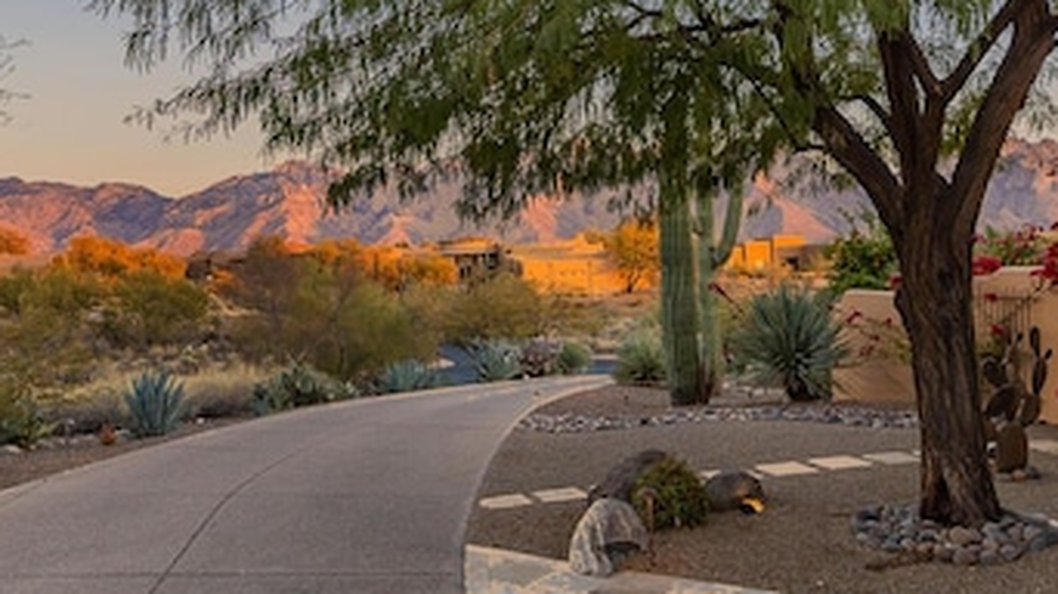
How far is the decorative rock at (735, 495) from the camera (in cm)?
679.3
